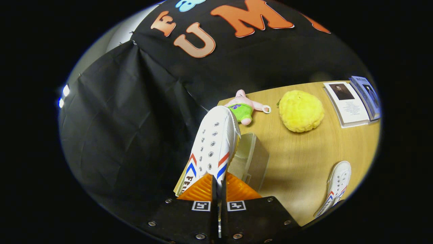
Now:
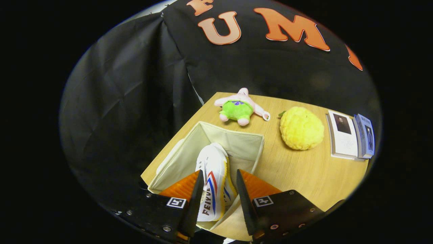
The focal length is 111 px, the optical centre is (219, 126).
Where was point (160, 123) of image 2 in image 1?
[179, 142]
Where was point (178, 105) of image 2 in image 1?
[190, 122]
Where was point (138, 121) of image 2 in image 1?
[158, 145]
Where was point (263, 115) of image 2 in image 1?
[263, 109]
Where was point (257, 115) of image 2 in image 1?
[258, 111]
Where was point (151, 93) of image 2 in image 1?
[162, 118]
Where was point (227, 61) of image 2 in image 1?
[216, 70]
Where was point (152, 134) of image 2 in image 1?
[175, 153]
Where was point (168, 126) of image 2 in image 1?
[188, 143]
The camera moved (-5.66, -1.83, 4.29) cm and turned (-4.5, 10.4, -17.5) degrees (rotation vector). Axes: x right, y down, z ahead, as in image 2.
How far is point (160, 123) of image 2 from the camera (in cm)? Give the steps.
Match in image 1: (179, 142)
Lens distortion: too large to triangulate
Depth by eye ≈ 89.1 cm
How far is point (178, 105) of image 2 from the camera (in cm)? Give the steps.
Match in image 1: (190, 122)
Lens distortion: too large to triangulate
Depth by eye ≈ 100.1 cm
